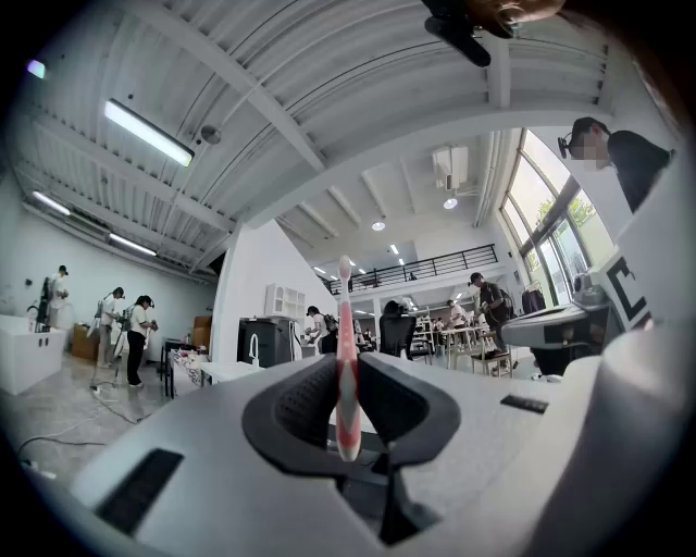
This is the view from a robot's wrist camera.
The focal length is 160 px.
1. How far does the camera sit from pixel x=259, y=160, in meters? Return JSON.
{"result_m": 1.470}
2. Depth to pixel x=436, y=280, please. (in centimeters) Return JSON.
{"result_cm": 612.0}
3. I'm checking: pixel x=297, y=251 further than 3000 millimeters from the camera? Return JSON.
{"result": true}
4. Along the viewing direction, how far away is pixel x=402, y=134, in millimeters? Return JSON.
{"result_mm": 1133}
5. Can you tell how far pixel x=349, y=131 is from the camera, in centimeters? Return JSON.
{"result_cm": 127.9}
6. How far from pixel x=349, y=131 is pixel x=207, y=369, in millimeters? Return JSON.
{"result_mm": 2574}
